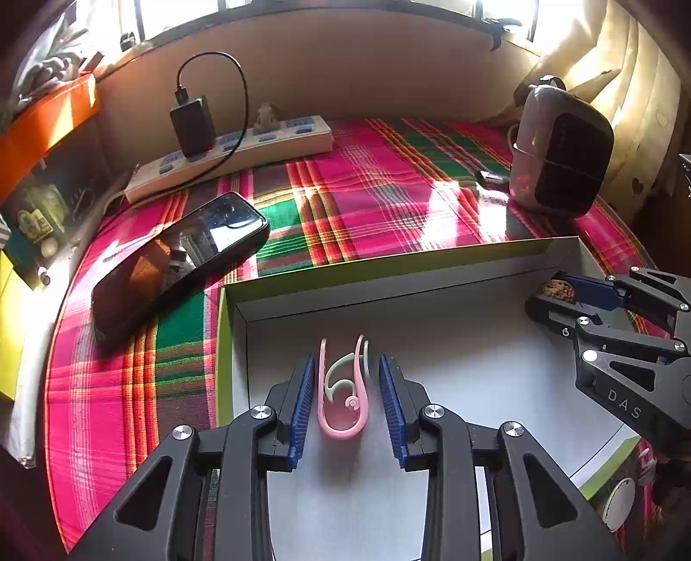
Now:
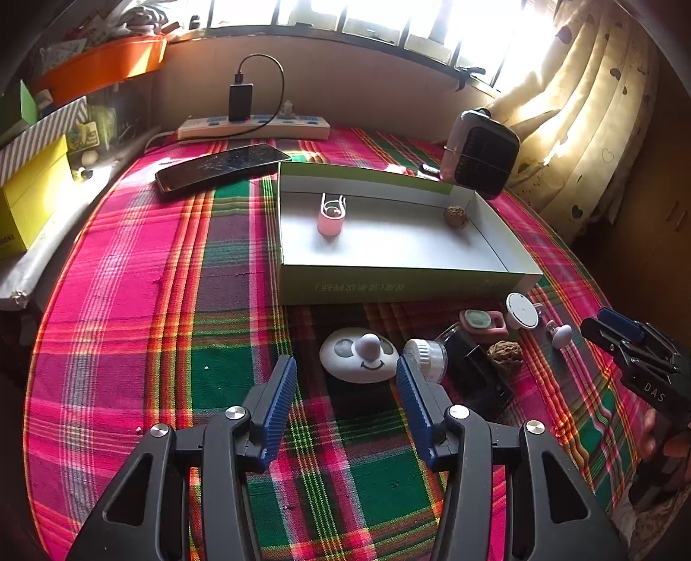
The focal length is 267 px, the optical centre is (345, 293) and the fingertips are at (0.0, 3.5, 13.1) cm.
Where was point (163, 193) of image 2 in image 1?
[97, 344]
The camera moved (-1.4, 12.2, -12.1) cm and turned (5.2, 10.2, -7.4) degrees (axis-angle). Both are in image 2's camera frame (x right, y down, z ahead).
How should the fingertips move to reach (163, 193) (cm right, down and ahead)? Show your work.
Same point in image 1: (97, 344)
Lens distortion: too large to triangulate
Depth ≈ 20.8 cm
Right of the camera ≈ -18.3 cm
Down from the camera ≈ -10.0 cm
From the fingertips = (right, down, depth) − fingertips = (-18.3, -10.0, 20.8) − (0.0, 3.5, 13.1) = (-18.3, -13.5, 7.7) cm
Between the fingers? no
